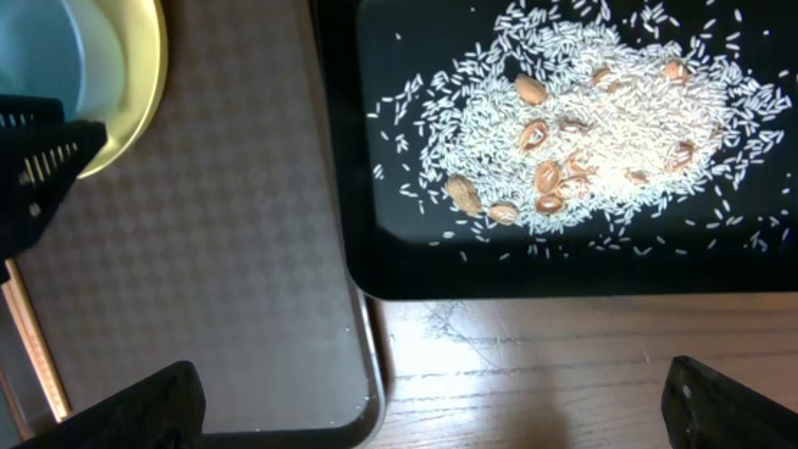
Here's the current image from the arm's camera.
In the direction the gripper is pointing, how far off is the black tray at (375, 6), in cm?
Roughly 22.9 cm.
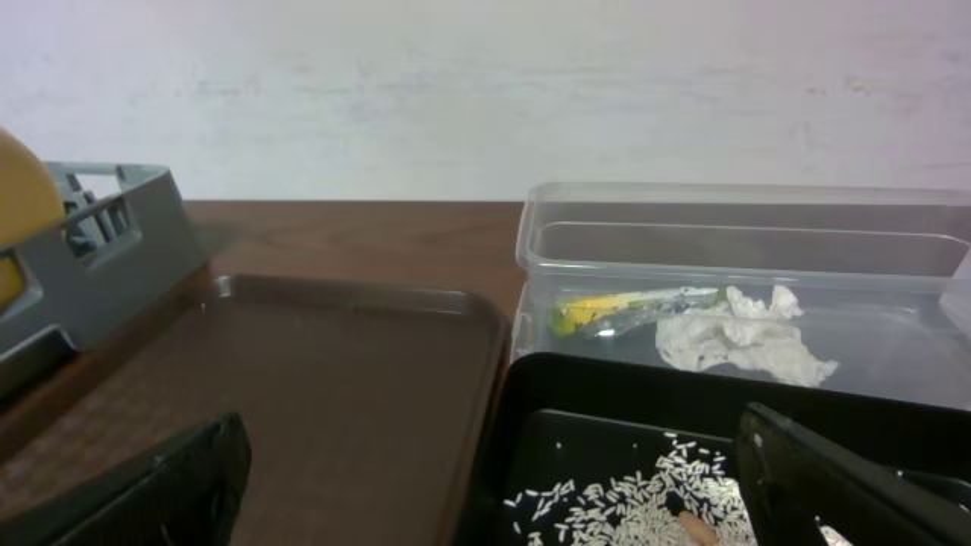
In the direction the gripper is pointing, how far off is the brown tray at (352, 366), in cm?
Roughly 22.9 cm.
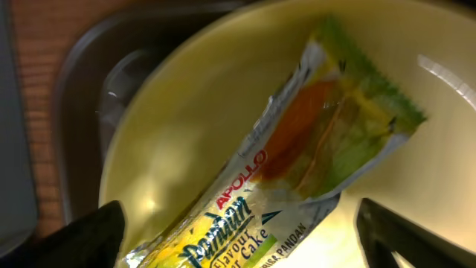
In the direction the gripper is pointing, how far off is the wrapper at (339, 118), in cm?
Roughly 1.6 cm.
